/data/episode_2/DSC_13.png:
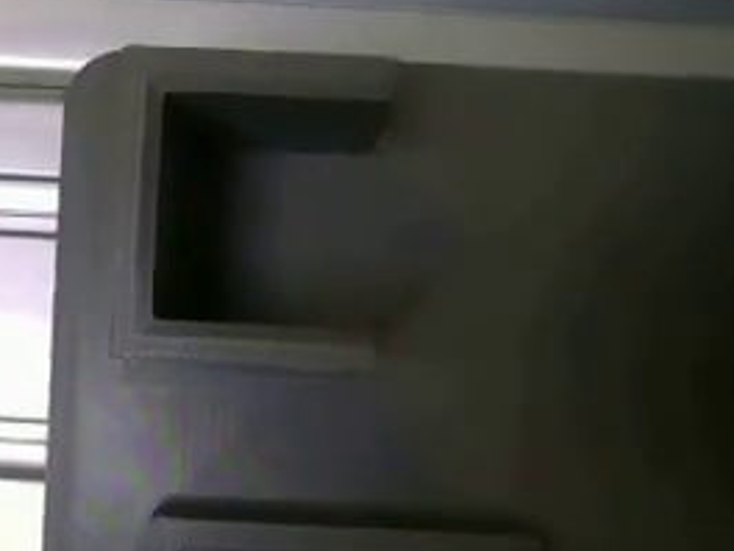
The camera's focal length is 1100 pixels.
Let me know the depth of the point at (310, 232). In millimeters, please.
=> 172 millimeters
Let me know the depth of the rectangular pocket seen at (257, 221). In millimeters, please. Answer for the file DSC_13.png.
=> 171 millimeters
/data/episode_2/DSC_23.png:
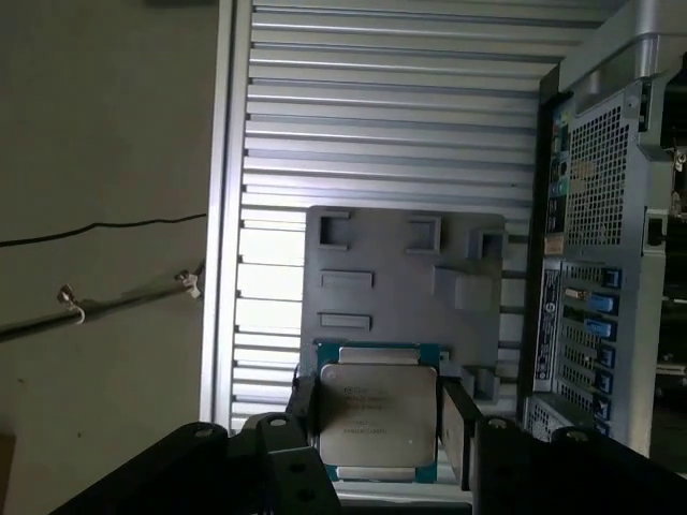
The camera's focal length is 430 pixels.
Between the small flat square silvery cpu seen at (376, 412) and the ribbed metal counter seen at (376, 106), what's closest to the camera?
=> the small flat square silvery cpu
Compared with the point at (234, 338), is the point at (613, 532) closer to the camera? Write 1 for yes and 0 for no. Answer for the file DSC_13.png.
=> 0
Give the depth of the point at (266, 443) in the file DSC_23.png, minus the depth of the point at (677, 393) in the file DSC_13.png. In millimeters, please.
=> -74 millimeters
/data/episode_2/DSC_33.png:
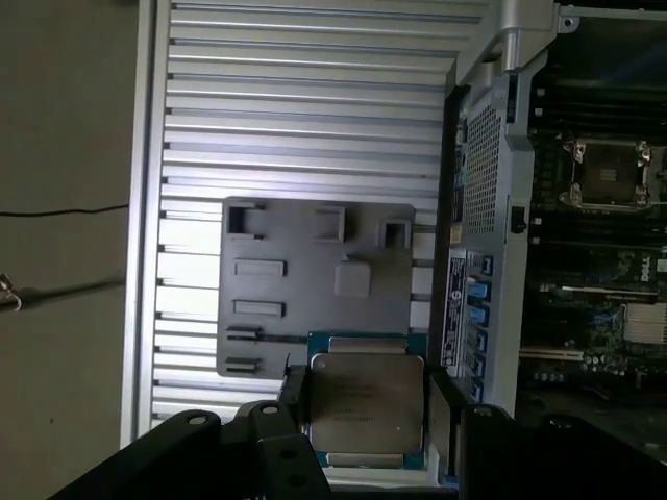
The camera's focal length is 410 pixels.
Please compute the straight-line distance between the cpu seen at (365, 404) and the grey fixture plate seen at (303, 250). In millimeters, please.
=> 321 millimeters
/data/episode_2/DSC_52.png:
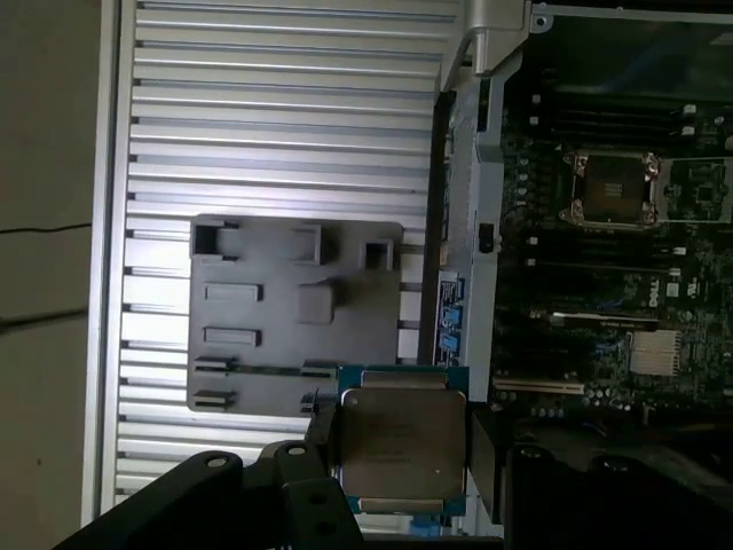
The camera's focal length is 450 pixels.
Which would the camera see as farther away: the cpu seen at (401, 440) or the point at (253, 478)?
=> the cpu seen at (401, 440)
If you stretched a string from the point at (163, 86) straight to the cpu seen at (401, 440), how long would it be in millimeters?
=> 468 millimeters
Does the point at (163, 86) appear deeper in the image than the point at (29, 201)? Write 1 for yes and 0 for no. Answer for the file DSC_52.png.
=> 0
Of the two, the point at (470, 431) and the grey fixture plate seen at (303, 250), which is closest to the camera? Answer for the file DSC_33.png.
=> the point at (470, 431)
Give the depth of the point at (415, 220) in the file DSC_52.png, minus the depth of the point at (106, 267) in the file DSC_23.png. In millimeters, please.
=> -875 millimeters
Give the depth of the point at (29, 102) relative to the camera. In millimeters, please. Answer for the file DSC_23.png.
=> 1335 millimeters
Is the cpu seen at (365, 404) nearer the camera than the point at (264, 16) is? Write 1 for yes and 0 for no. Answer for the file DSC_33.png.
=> 1
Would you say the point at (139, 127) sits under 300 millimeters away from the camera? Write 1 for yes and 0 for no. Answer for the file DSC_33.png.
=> 0
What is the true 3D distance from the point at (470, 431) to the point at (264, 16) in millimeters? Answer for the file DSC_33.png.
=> 497 millimeters
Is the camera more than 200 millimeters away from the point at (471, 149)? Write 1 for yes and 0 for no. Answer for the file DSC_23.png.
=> 1
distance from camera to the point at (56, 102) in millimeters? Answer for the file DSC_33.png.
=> 1334 millimeters
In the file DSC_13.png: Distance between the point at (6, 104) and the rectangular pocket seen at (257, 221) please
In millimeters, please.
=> 46 millimeters
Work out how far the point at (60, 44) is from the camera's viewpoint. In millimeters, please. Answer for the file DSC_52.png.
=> 1329 millimeters
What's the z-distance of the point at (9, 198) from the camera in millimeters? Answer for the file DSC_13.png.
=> 176 millimeters
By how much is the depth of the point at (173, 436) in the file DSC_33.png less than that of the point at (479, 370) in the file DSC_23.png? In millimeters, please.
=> 367 millimeters
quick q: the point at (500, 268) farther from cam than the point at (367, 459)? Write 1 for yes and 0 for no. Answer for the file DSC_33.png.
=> 1
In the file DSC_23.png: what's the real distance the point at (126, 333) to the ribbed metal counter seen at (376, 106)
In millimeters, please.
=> 1216 millimeters
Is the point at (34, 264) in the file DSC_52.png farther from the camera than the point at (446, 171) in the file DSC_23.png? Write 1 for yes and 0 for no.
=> 1
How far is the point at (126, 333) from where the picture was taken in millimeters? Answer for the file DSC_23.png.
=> 1351 millimeters
